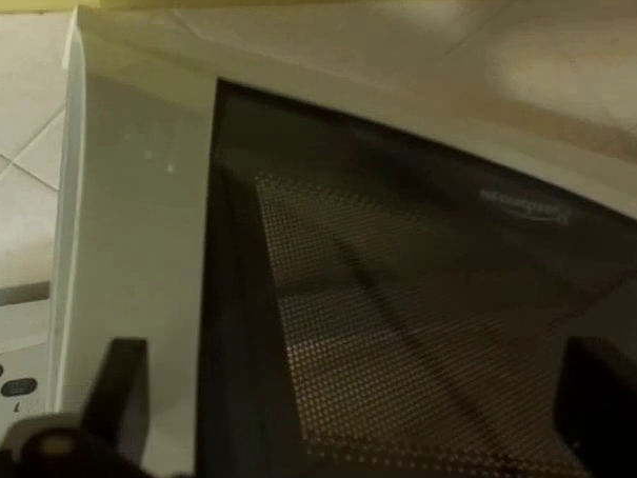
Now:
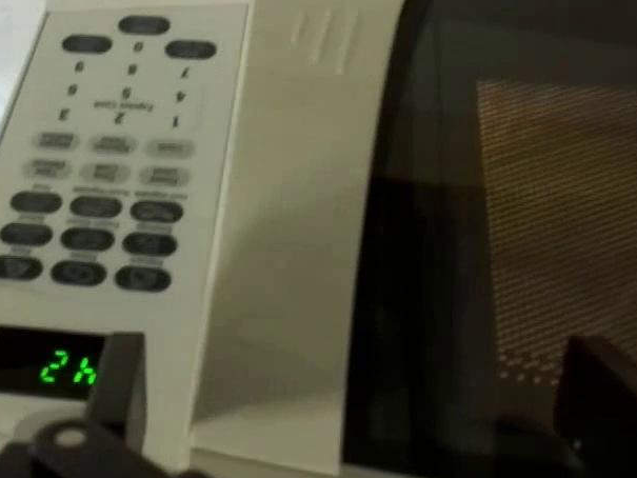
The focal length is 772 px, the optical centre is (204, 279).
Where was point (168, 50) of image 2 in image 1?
[3, 390]
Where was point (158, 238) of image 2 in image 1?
out of view
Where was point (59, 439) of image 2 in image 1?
on the gripper
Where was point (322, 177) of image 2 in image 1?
out of view
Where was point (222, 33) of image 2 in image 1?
[40, 369]
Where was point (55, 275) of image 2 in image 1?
out of view
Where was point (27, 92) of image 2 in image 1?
out of view
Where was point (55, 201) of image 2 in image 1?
out of view
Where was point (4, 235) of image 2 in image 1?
out of view
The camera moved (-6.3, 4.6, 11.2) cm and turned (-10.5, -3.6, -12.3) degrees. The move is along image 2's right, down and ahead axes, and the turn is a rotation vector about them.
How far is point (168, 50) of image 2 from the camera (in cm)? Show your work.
In image 1: (3, 390)
Lens distortion: small
With the camera's turn undone = (3, 390) rotated by (10.5, 3.6, 12.3) degrees = (51, 209)
Parallax in y = 209 − 50 = 159 px
Pixels from centre = 209 − 279 = -70 px
Depth = (focal length × move down − pixels from centre × move ahead) / parallax = (772 × 4.6 − (-70) × 11.2) / 159 = (3551.2 − (-784)) / 159 = 4335.2 / 159 = 27.3 cm
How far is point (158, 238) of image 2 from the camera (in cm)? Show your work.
In image 1: out of view, so can't triangulate
Depth ≈ 22.3 cm
